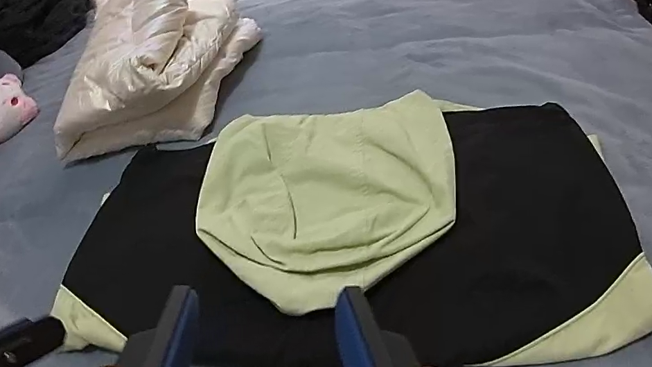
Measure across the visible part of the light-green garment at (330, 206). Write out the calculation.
Actual size ≈ 23.7 cm
Edge pixels: (195, 226), (454, 188)
Size in pixels = √((454 − 195)² + (226 − 188)²) = 262 px
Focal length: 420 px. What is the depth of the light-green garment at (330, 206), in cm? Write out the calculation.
Distance from the camera = focal length × actual size ÷ size in pixels = 420 × 23.7 ÷ 262 = 38.0 cm
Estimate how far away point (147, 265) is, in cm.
40.2
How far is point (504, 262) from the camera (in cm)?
28.6
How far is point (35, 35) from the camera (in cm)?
121.7
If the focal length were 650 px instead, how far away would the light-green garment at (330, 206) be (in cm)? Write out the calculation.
Distance from the camera = focal length × actual size ÷ size in pixels = 650 × 23.7 ÷ 262 = 58.8 cm
